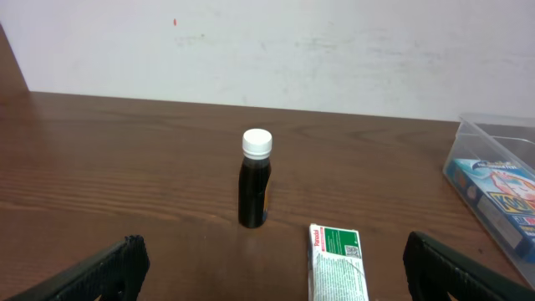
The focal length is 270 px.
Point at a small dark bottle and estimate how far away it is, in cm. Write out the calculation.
Location: (255, 171)
Edge pixels: (239, 177), (268, 179)
Size in pixels = sqrt((268 - 239)^2 + (179 - 177)^2) = 29 px
Physical size: about 3.1 cm
Distance from the camera = focal length * physical size / size in pixels = 270 * 3.1 / 29 = 28.9 cm
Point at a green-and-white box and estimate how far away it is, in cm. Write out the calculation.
Location: (337, 279)
Edge pixels: (309, 262), (362, 262)
Size in pixels = 362 - 309 = 53 px
Physical size: about 5.0 cm
Distance from the camera = focal length * physical size / size in pixels = 270 * 5.0 / 53 = 25.5 cm
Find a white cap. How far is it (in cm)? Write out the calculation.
Location: (255, 145)
Edge pixels: (257, 129), (257, 159)
Size in pixels = 159 - 129 = 30 px
Physical size: about 3.1 cm
Distance from the camera = focal length * physical size / size in pixels = 270 * 3.1 / 30 = 27.9 cm
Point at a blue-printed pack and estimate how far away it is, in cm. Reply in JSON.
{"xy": [495, 186], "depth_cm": 33.7}
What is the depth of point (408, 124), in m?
0.59
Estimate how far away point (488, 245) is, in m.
0.32
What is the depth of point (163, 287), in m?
0.25
